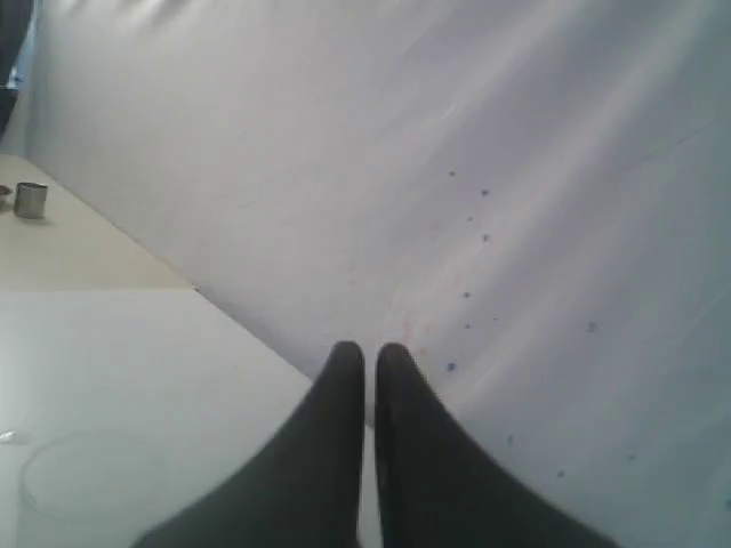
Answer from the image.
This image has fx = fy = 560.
> Can you tell me which is farther away, point column 507, row 520 or point column 473, row 301?
point column 473, row 301
> How far back from the lens is point column 409, row 203?
0.777 m
> Need depth of point column 142, row 80 from the camera.
1.118 m
> Which is further off, point column 667, row 311 or point column 326, row 32?
point column 326, row 32
